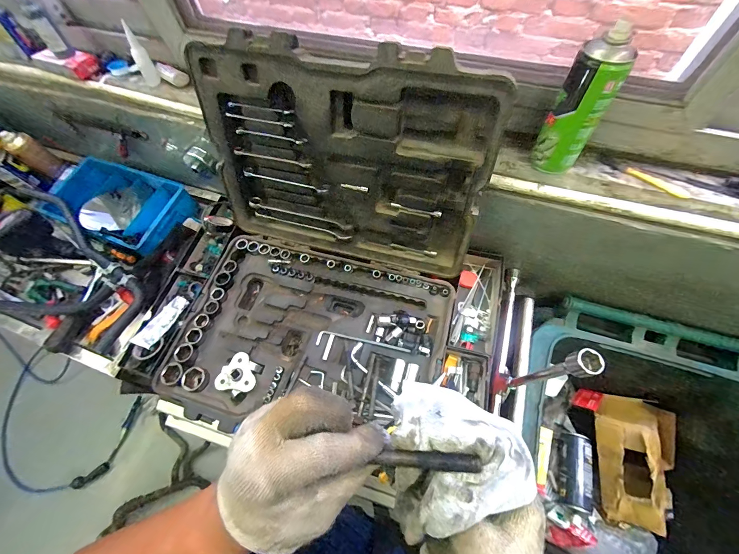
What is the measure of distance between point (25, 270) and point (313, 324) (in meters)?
0.819

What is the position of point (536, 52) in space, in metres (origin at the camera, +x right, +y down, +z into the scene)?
(0.657, -0.886, 1.257)

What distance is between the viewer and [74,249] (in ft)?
2.776

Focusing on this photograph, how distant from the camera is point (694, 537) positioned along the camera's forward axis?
2.144 ft

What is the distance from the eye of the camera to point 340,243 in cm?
66.8

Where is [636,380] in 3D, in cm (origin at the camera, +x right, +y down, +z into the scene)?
(66.1, 25.6, 79.0)

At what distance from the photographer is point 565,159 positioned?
1.546 feet

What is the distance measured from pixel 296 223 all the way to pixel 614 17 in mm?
1335

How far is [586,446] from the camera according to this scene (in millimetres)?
753

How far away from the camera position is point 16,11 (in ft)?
2.495

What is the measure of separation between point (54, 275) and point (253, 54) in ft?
2.484

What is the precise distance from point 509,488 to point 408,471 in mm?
67

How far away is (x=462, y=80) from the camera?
0.414 metres

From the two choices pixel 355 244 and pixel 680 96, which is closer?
pixel 680 96

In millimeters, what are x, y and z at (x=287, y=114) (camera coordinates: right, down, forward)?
(-137, -272, 534)

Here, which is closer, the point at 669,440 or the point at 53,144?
the point at 669,440

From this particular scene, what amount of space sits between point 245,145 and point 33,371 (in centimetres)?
175.0

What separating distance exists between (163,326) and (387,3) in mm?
1523

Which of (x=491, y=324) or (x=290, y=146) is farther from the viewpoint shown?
(x=491, y=324)

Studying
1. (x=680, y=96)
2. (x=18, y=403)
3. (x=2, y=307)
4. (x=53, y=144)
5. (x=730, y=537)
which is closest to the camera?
(x=680, y=96)

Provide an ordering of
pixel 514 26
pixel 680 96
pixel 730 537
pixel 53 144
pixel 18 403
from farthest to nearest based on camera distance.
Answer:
1. pixel 18 403
2. pixel 514 26
3. pixel 53 144
4. pixel 730 537
5. pixel 680 96

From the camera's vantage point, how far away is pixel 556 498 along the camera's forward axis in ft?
2.425

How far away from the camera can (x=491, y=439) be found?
0.706ft
